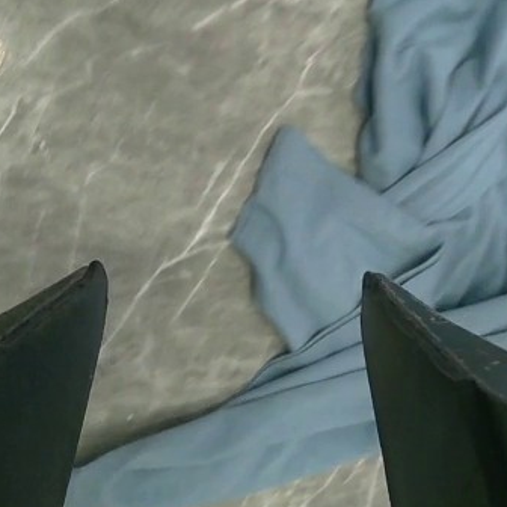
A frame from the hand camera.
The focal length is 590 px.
<question>Would the blue cloth at (463, 208) remain out ahead of the end effector after it moves 30cm forward? Write 1 for yes and 0 for no.</question>
<answer>0</answer>
<question>Where is the blue cloth at (463, 208) left-right relative to the gripper fingers, and how far? Tell me briefly.</question>
<answer>I'd say 15.4cm right.</answer>
